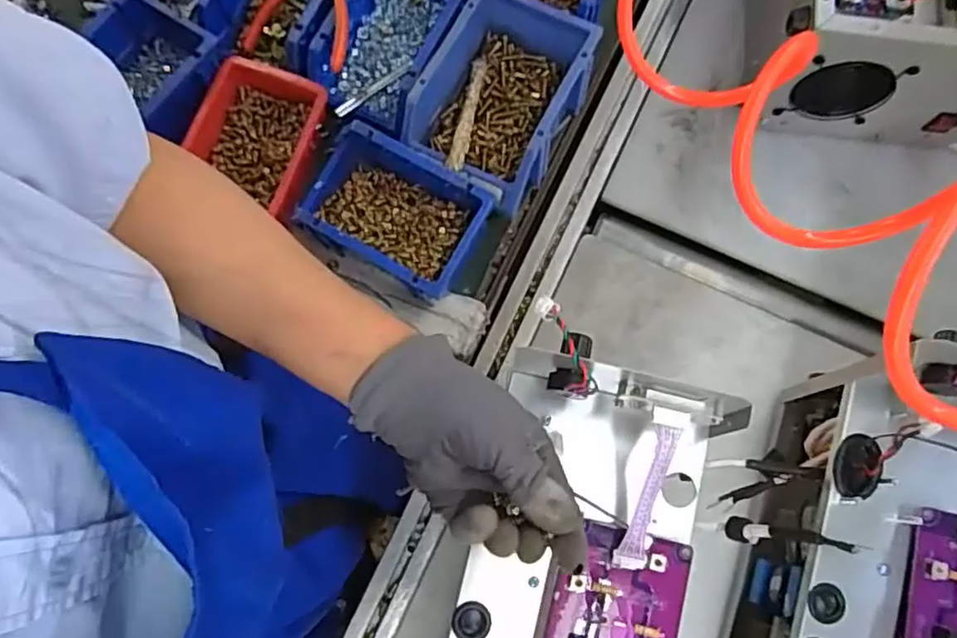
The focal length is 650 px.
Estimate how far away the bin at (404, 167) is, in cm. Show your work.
Edge pixels: (321, 168), (480, 255)
True size ≈ 15.7 cm
Size in pixels = √((480 - 321)² + (255 - 168)²) = 181 px
Depth = focal length · true size / size in pixels = 650 · 15.7 / 181 = 56.4 cm
